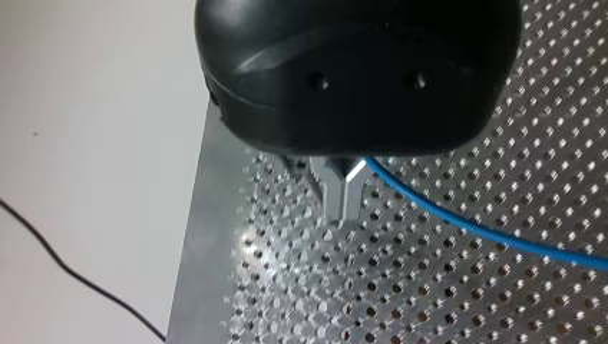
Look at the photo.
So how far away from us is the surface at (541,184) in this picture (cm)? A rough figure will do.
36 cm
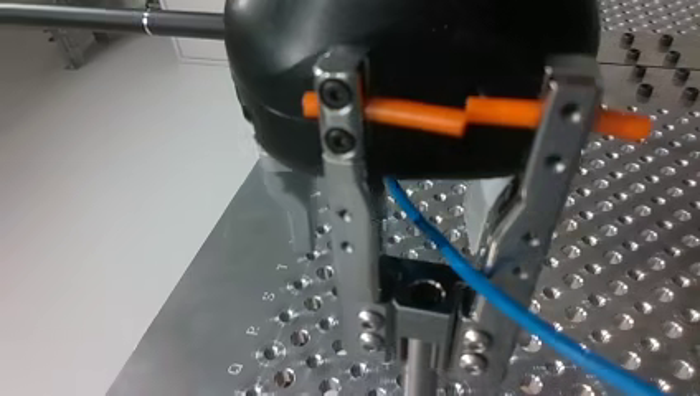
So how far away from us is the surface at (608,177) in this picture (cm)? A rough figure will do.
31 cm
